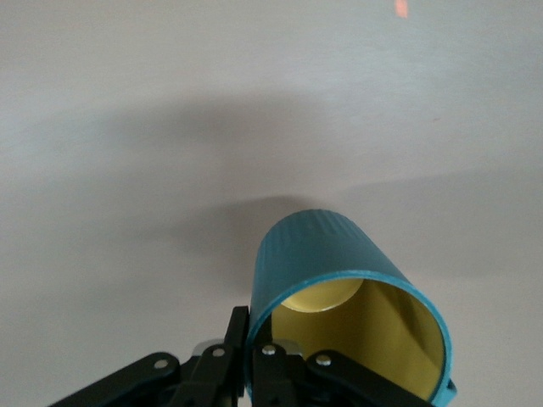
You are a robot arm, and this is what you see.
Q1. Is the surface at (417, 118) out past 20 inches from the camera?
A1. no

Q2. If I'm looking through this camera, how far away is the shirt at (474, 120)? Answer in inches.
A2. I'd need a view that shows the shirt, and this one doesn't.

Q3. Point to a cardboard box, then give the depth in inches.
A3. I don't see the cardboard box anywhere in the frame.

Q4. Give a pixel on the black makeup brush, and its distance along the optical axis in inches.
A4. I don't see any black makeup brush in this image.

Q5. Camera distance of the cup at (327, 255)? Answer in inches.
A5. Somewhere near 5.9 inches.

